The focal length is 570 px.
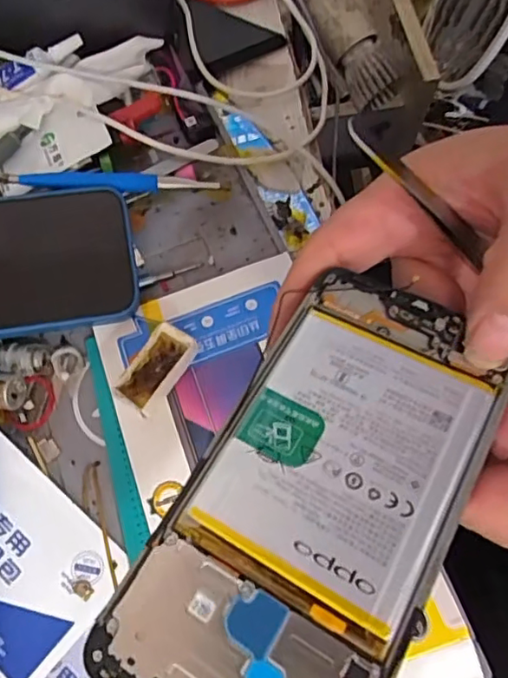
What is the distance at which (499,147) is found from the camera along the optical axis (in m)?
0.208

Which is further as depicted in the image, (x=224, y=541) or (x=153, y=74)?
(x=153, y=74)

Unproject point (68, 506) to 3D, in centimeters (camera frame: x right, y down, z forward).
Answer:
(-9.5, 8.5, 28.4)

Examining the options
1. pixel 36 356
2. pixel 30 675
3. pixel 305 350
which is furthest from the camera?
pixel 36 356

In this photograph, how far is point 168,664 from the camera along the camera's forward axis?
147 millimetres

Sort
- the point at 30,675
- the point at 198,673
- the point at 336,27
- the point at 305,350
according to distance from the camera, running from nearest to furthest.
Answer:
1. the point at 198,673
2. the point at 305,350
3. the point at 30,675
4. the point at 336,27

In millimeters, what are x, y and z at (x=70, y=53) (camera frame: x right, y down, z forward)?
(-123, -191, 371)

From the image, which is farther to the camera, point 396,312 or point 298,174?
point 298,174

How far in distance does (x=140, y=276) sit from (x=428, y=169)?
0.595ft

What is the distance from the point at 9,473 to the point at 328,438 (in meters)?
0.185

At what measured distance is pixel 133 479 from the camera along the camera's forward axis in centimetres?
29.2

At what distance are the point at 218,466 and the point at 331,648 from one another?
0.184 feet

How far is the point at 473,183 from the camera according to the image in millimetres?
207

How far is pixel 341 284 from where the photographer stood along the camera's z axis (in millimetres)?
214

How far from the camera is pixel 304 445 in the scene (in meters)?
0.178

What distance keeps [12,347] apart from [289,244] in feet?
0.564

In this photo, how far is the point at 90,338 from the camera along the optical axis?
0.320 metres

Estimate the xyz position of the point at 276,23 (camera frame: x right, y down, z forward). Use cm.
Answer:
(1.6, -23.8, 43.4)

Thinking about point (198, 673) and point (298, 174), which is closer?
point (198, 673)

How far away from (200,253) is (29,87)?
16.5 centimetres

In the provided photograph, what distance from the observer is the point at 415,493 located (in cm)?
17.1

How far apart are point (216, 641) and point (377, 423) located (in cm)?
7.8

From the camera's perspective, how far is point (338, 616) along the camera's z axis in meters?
0.154
